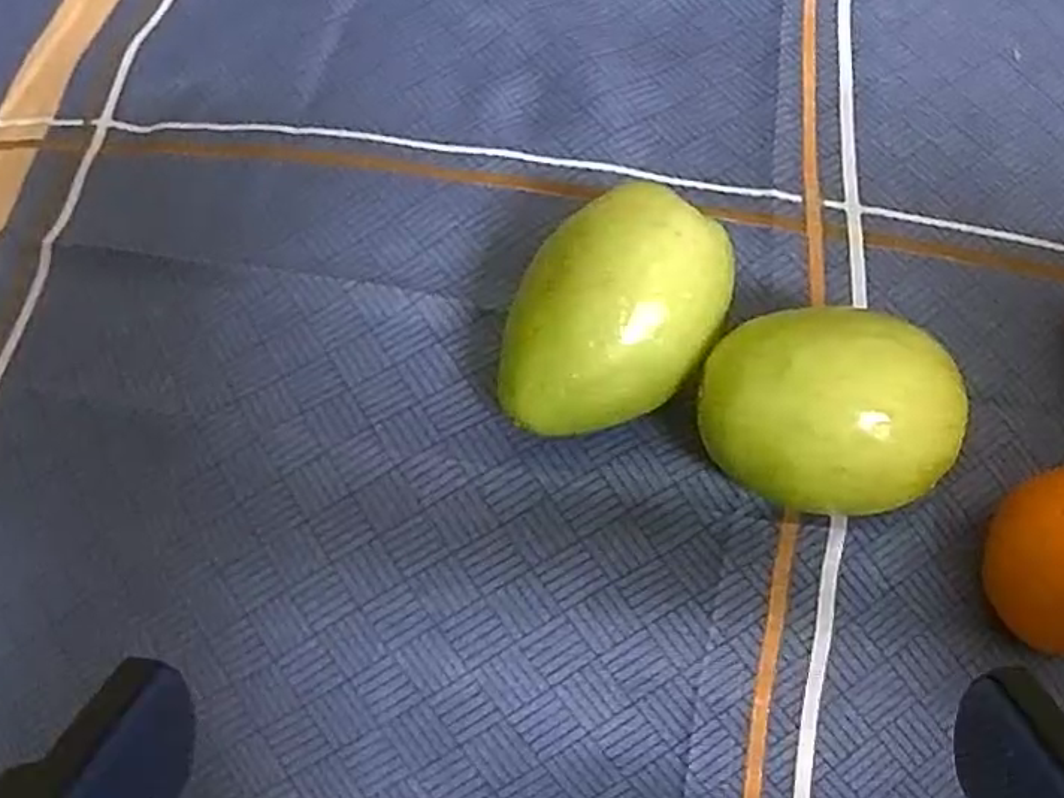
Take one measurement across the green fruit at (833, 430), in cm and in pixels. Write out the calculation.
Physical size ≈ 3.8 cm
Edge pixels: (833, 308), (833, 513)
Size in the image = 513 − 308 = 205 px
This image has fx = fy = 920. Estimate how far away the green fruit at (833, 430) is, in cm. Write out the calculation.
Distance from the camera = focal length × physical size / size in the image = 920 × 3.8 / 205 = 17.1 cm
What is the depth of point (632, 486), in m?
0.184
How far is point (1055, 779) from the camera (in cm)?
7.8
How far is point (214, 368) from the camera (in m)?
0.199
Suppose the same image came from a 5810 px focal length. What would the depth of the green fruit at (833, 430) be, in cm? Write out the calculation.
Distance from the camera = focal length × physical size / size in the image = 5810 × 3.8 / 205 = 107.7 cm
